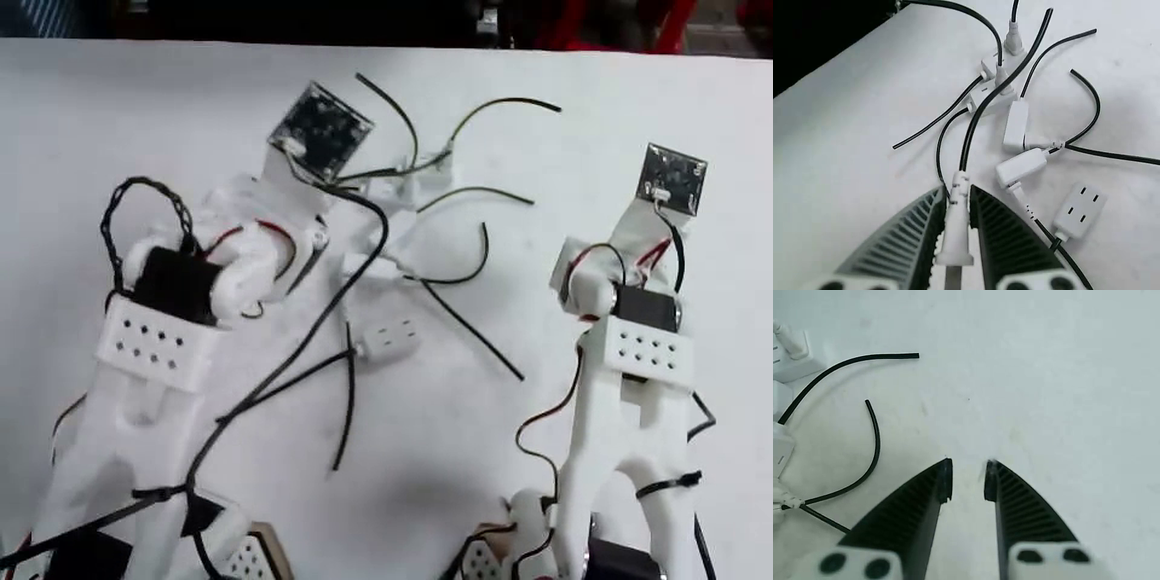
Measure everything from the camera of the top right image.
approx. length of the white outlet socket at (1081, 211) (cm): 5.1
Euclidean the tabletop at (846, 152)–the table at (846, 139) (cm): 1.7
range to the table at (846, 139) (cm): 34.9
farther from camera (the white outlet socket at (1081, 211) vs the tabletop at (846, 152)): tabletop
